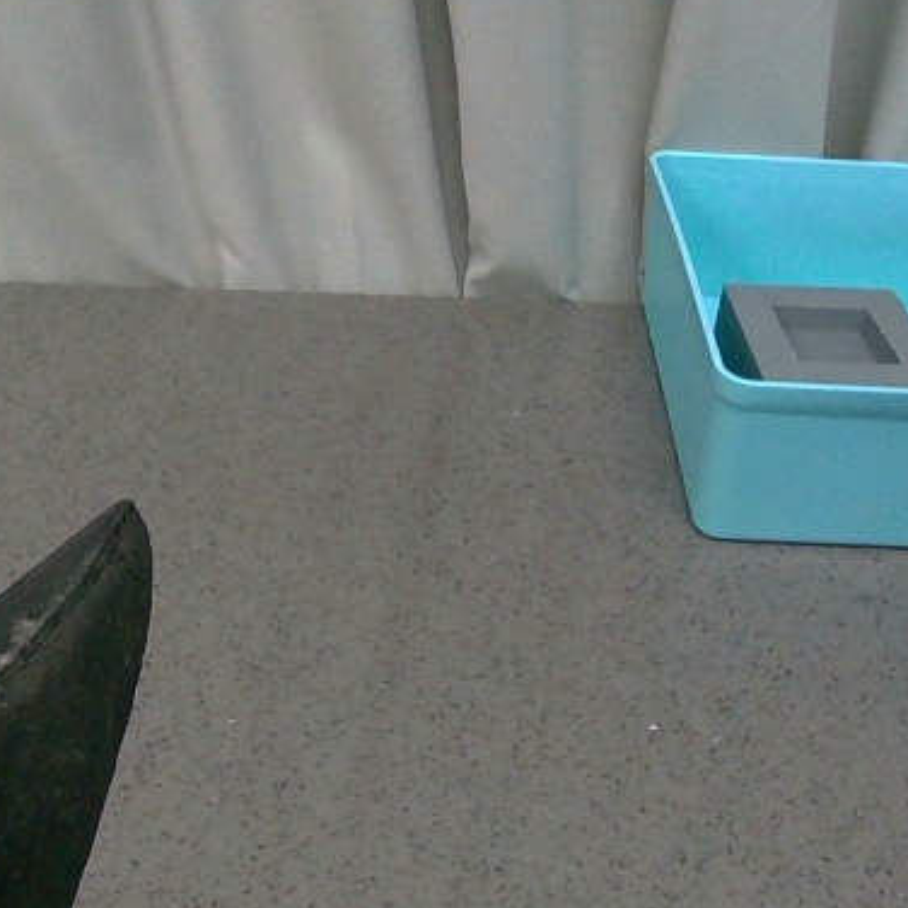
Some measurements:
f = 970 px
With 100 mm more along my pointing direction, would I still be short of the box @ x=786, y=460? Yep
What's the sideways correction so the jaws line up with the box @ x=786, y=460? Use millimeters. Right: 140 mm
